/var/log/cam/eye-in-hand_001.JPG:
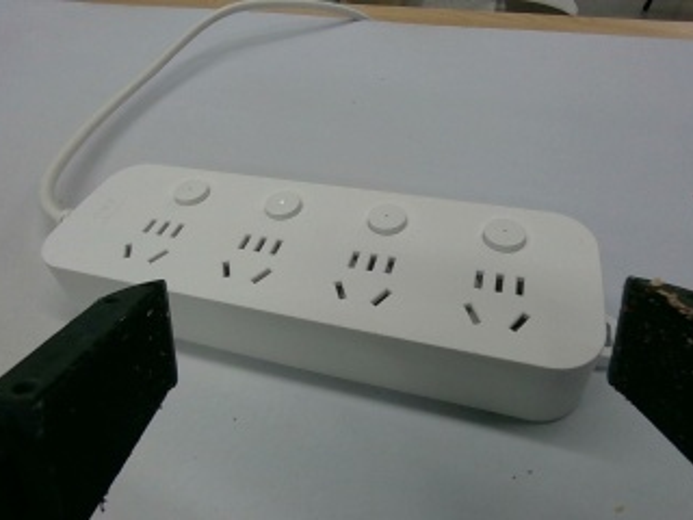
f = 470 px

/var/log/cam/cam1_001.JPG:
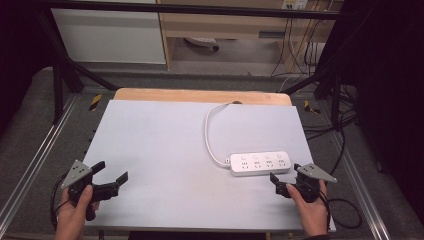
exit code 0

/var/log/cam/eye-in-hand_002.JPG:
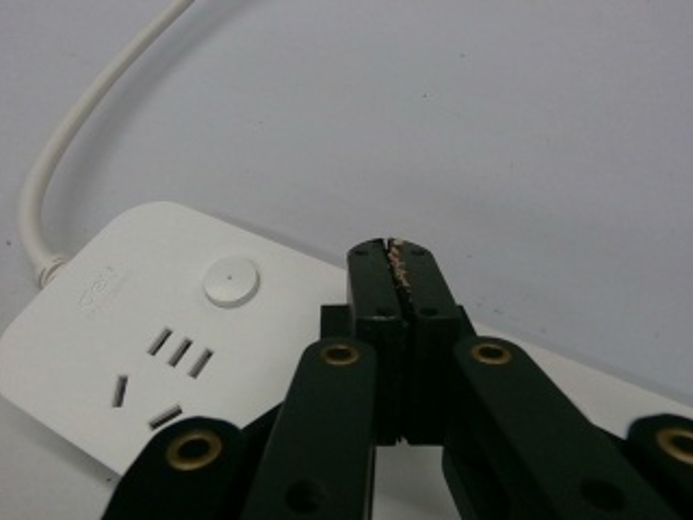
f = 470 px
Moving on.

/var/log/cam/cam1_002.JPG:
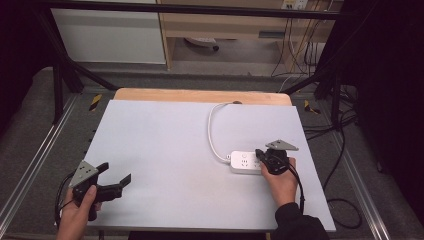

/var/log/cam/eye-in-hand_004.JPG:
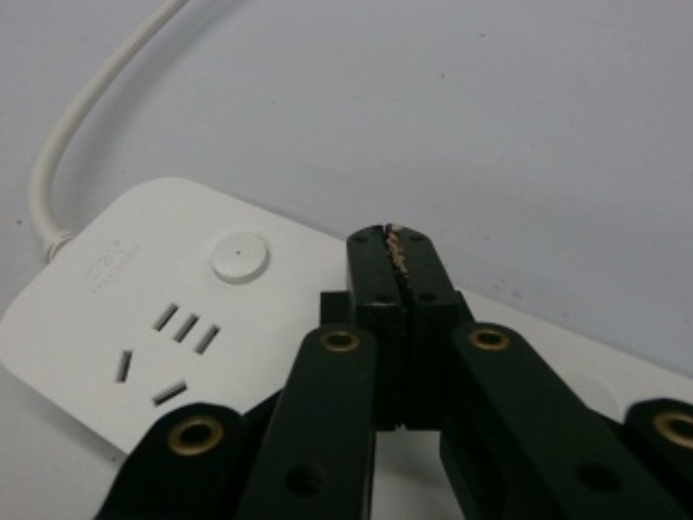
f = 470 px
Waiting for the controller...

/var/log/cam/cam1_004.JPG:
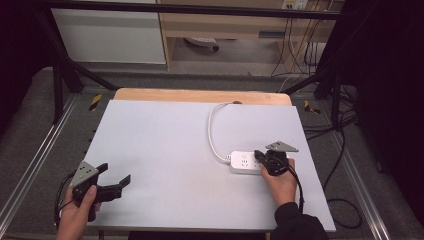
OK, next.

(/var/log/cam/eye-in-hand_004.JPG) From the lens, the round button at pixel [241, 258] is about 118 mm away.
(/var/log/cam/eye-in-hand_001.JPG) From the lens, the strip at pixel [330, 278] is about 156 mm away.
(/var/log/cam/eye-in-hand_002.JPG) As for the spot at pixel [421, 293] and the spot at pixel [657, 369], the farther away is the spot at pixel [657, 369].
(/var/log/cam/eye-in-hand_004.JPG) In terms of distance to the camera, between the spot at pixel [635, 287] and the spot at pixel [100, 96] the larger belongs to the spot at pixel [100, 96].
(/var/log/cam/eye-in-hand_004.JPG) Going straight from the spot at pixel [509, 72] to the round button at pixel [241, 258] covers 162 mm.
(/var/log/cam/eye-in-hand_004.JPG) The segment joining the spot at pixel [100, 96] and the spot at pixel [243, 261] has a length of 132 mm.
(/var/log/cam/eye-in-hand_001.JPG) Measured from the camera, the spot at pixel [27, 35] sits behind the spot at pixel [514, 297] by 291 mm.
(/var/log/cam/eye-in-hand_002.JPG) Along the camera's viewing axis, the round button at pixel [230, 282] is 118 mm out.
